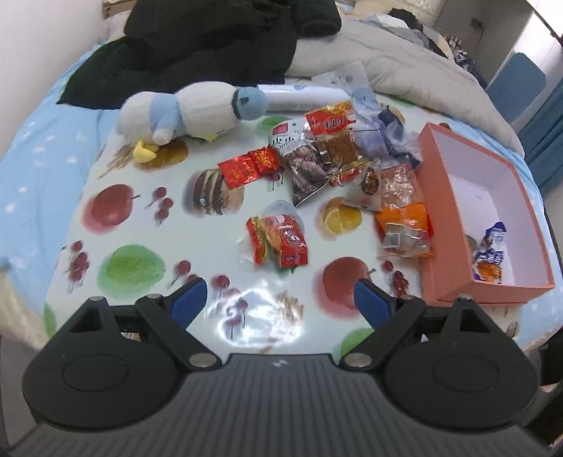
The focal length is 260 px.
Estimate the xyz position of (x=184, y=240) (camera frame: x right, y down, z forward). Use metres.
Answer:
(-0.145, 0.029, 0.378)

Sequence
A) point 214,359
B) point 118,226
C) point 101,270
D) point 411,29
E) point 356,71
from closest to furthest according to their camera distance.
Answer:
point 214,359 < point 101,270 < point 118,226 < point 356,71 < point 411,29

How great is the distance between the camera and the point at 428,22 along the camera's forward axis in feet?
4.308

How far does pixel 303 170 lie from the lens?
1.410ft

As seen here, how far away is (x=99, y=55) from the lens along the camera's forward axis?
0.482 m

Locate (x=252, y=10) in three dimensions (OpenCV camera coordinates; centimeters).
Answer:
(-7.4, -54.3, 51.5)

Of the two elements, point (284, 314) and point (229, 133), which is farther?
point (229, 133)

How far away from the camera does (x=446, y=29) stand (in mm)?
1335

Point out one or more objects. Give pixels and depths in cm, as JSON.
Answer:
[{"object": "orange packet", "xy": [404, 228], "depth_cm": 40.3}, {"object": "fruit-print cloth", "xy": [133, 225], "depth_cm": 37.3}, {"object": "white tube", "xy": [303, 97], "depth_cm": 52.2}, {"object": "pink box", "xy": [443, 196], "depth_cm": 38.3}, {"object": "red packet", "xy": [277, 243], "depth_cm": 38.5}]

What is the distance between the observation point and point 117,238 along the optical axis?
35.6 cm

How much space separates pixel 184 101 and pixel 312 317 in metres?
0.401

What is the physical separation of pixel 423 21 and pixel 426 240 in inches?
76.93

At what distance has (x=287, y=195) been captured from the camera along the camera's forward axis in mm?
450

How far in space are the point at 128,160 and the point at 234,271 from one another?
0.984 feet

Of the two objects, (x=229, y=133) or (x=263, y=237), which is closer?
(x=263, y=237)

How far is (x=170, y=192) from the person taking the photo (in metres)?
0.416

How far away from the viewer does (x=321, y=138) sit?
46.0cm

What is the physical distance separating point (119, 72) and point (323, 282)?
2.163 ft
